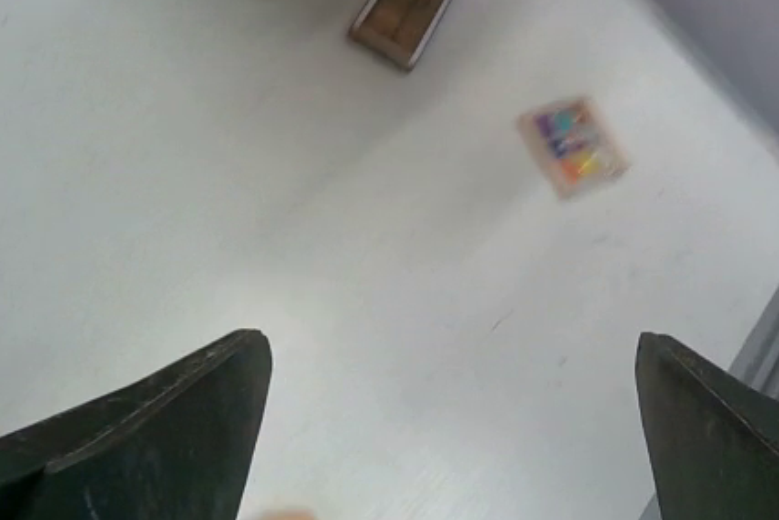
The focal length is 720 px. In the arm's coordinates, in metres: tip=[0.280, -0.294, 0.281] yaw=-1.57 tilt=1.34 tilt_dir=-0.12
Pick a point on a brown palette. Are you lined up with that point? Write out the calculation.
Brown palette: at (398, 22)
Spot straight below the gripper: (242, 491)
Gap right in the image ≈ 0.064 m
Gap up in the image ≈ 0.328 m
Image right, in the arm's axes = (cos(yaw), sin(yaw)) = (cos(-1.57), sin(-1.57)) = (0.001, -1.000)
Image up, in the arm's axes = (-sin(yaw), cos(yaw)) = (1.000, 0.001)
Move = gap right * image right + gap up * image up = 0.064 * (0.001, -1.000) + 0.328 * (1.000, 0.001) = (0.328, -0.064) m
New position = tip + move = (0.280, -0.294) + (0.328, -0.064) = (0.608, -0.358) m
Length of the move = sqrt(0.328^2 + (-0.064)^2) = 0.334 m
Lined up (within 0.02 m)? 0.334 >= 0.02, so no
